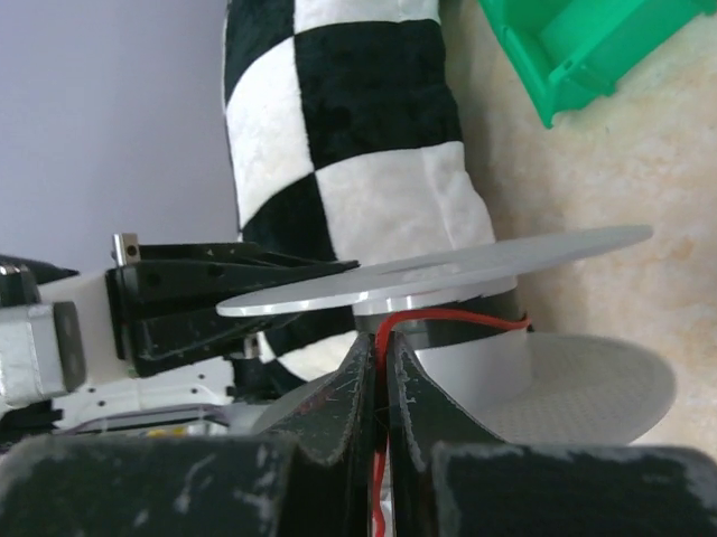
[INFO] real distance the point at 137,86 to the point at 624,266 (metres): 0.73
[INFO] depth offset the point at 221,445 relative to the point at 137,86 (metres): -0.74
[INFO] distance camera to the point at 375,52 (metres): 0.47
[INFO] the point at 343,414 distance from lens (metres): 0.08
